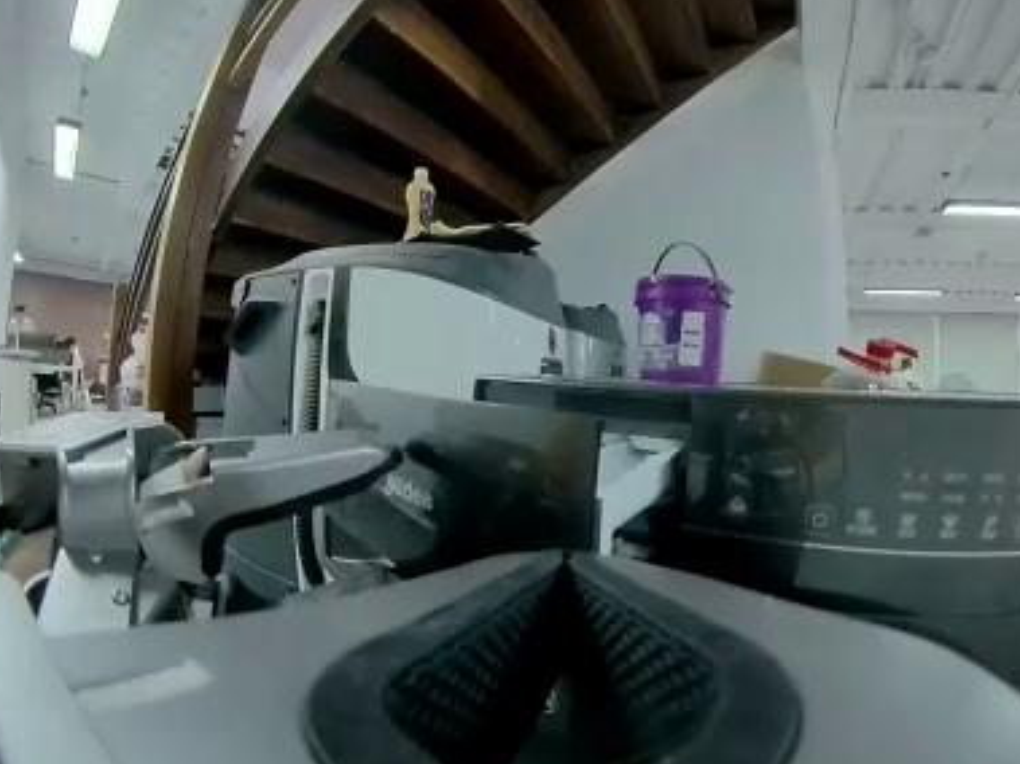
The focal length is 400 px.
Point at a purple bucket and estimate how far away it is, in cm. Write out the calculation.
Pixel: (684, 310)
Edge pixels: (639, 313), (727, 313)
Span in the image = 727 - 639 = 88 px
Physical span ≈ 14.5 cm
Depth = focal length · physical span / span in the image = 400 · 14.5 / 88 = 65.9 cm
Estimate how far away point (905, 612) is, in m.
0.179
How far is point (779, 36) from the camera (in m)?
1.469
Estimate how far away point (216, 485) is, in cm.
11.6
